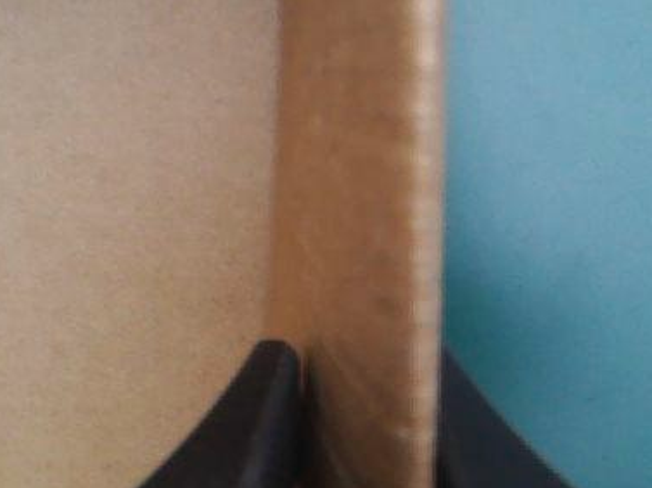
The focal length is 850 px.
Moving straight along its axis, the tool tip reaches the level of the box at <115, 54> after 5.3 cm.
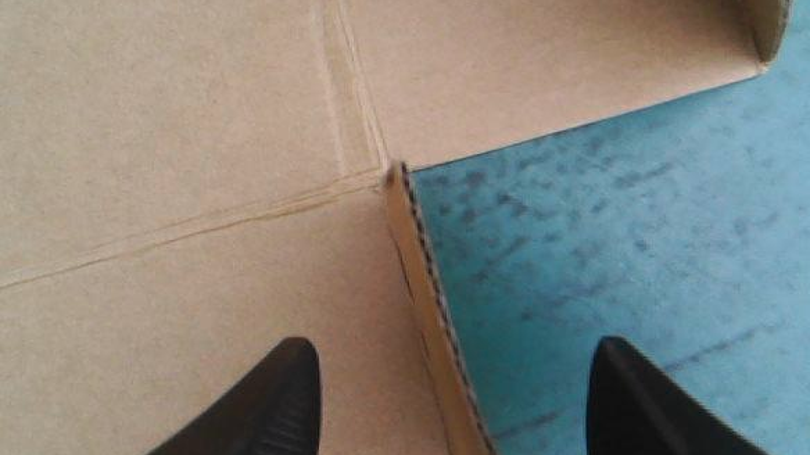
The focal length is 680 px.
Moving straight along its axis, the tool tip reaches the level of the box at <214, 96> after 8.4 cm.
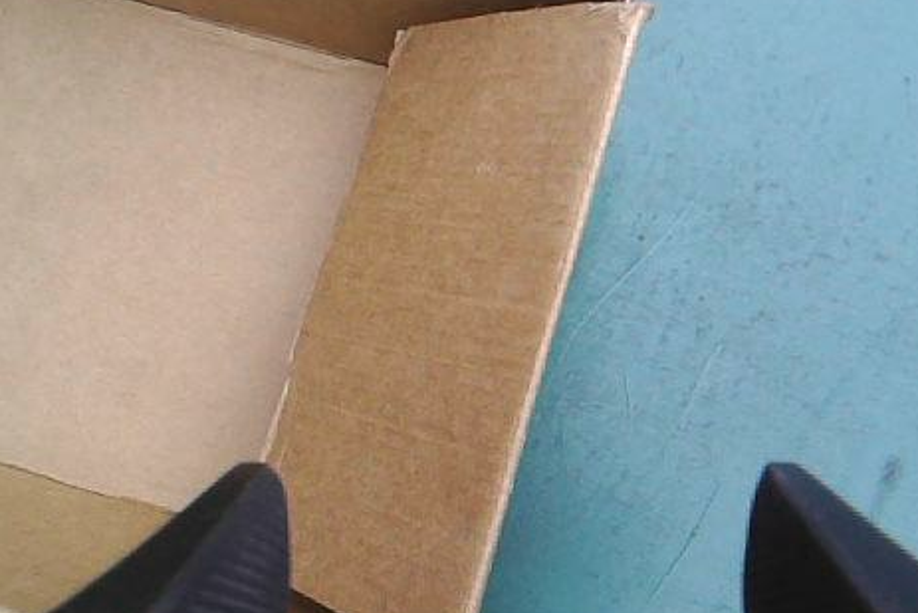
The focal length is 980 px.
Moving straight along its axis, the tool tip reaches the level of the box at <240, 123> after 25.9 cm.
